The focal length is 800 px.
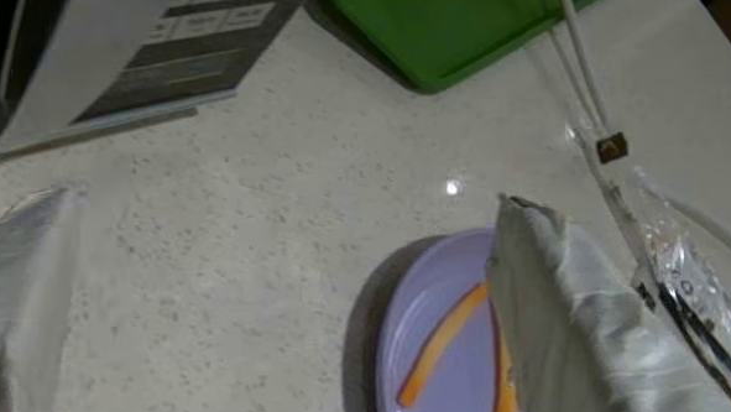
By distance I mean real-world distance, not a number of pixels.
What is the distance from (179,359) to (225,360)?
2.0cm

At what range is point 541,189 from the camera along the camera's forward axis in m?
0.493

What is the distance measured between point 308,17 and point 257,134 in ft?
0.300

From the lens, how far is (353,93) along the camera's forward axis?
42.9 cm

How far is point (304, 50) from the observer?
1.385 ft

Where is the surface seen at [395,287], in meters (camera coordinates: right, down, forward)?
(0.013, 0.039, 0.390)

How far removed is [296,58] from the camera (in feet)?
1.364

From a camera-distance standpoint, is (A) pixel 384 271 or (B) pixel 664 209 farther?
(B) pixel 664 209

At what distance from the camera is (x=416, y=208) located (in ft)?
1.377

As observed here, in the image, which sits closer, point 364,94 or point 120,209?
point 120,209

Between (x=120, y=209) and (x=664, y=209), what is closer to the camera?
(x=120, y=209)

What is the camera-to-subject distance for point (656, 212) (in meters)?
0.568

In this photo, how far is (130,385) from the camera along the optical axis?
0.286 meters

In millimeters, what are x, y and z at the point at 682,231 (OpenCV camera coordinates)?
(205, 19, 575)

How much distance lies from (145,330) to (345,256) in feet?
0.359

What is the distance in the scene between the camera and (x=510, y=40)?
533 mm

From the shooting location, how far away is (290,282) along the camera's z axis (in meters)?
0.349

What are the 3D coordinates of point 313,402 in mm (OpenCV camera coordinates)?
(-22, 82, 331)

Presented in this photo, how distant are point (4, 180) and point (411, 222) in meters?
0.203

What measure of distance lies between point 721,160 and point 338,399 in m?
0.422

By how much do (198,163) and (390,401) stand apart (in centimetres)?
13.3
